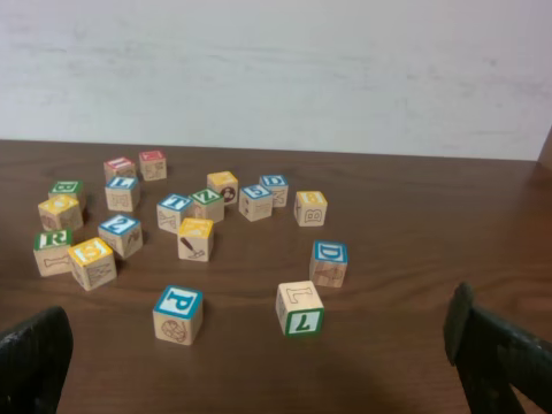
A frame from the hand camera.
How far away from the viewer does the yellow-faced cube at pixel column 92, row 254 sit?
About 32.0 cm

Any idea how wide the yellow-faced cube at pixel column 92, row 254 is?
About 3.6 cm

